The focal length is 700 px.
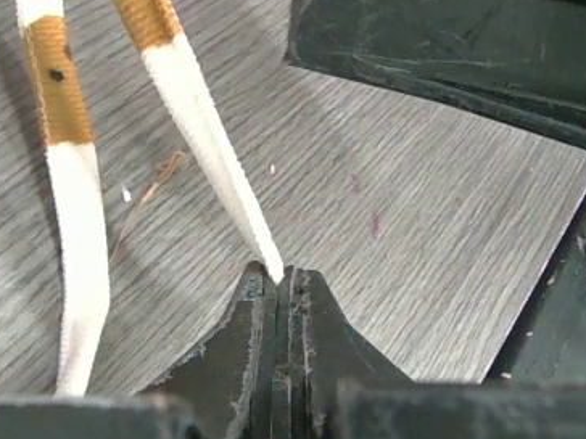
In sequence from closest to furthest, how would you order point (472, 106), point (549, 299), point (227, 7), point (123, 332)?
point (472, 106)
point (123, 332)
point (227, 7)
point (549, 299)

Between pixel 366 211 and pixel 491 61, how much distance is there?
0.118 metres

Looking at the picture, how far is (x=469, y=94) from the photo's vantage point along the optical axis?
11.9cm

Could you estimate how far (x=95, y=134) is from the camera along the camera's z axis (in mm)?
183

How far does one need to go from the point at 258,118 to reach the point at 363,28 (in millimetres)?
101

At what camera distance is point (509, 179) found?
0.938 feet

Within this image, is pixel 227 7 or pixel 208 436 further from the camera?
pixel 227 7

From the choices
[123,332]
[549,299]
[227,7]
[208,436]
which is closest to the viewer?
[208,436]

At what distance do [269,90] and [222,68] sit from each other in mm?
17

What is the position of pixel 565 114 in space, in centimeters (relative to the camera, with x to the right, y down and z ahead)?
(4.7, -1.8, 11.8)

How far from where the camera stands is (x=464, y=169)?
270 mm

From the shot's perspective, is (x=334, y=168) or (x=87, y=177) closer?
(x=87, y=177)

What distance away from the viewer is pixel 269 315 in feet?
0.375

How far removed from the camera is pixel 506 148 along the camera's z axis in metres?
0.290

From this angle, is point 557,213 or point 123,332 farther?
point 557,213

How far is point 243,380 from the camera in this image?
0.086 meters

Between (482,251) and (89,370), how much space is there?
6.17 inches

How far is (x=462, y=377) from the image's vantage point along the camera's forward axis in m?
0.241

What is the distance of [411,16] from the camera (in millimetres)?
116

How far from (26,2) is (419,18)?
0.098 metres

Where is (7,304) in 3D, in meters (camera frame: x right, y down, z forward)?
(-0.065, 0.019, 0.160)

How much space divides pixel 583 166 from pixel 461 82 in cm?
23.0

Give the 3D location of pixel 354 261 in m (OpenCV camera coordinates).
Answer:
(0.020, 0.013, 0.225)
